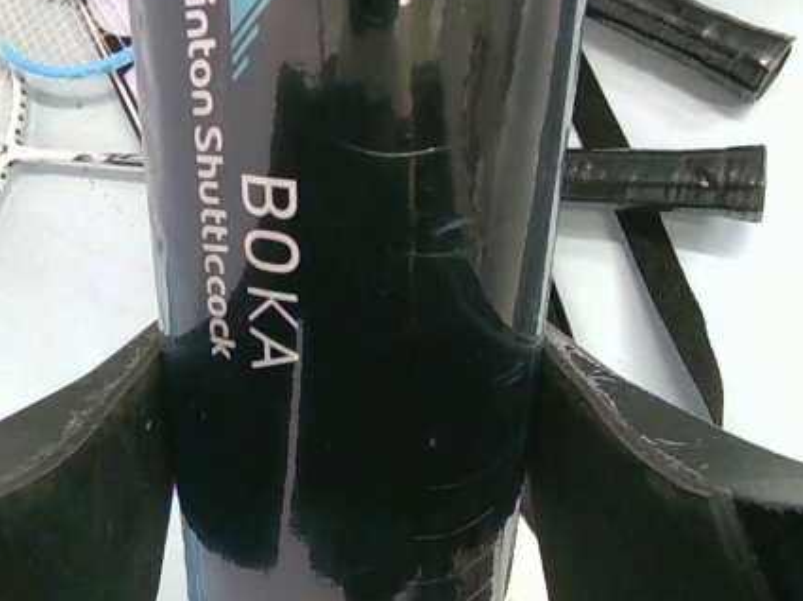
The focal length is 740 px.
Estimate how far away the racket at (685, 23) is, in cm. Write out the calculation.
Real span ~ 2.6 cm
Edge pixels: (672, 57), (694, 1)
Apparent span = sqrt((694 - 672)**2 + (57 - 1)**2) = 60 px
Depth = focal length * real span / apparent span = 740 * 2.6 / 60 = 32.1 cm
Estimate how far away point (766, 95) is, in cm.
33.0
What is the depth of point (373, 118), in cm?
8.5
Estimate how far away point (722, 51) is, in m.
0.320
